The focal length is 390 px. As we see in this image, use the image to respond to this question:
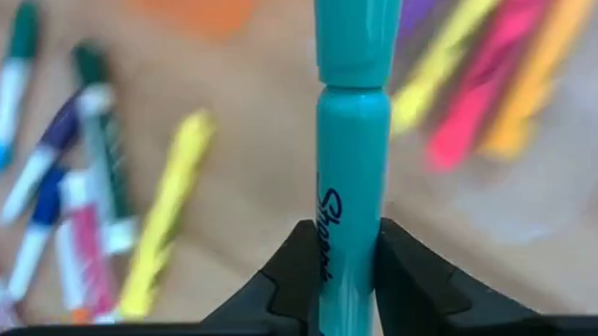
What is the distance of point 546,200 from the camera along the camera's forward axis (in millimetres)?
217

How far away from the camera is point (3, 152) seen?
239mm

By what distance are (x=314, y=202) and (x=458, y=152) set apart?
8.8 cm

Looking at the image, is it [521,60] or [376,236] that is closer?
[376,236]

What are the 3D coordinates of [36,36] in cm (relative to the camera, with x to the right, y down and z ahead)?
(-15.7, -7.9, 24.1)

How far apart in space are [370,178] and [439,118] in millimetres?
153

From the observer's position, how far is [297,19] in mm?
227

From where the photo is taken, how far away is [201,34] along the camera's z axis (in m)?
0.233

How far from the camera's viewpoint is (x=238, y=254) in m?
0.235

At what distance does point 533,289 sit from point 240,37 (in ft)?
0.736

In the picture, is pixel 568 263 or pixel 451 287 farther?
pixel 568 263

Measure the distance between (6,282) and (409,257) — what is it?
0.889 ft

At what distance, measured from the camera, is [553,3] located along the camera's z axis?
0.676ft

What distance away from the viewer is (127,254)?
24.2 centimetres

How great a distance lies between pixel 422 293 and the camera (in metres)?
0.067

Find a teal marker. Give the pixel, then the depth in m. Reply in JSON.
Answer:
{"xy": [346, 152], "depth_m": 0.083}

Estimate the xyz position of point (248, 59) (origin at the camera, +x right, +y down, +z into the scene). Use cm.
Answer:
(-2.9, -6.3, 23.0)
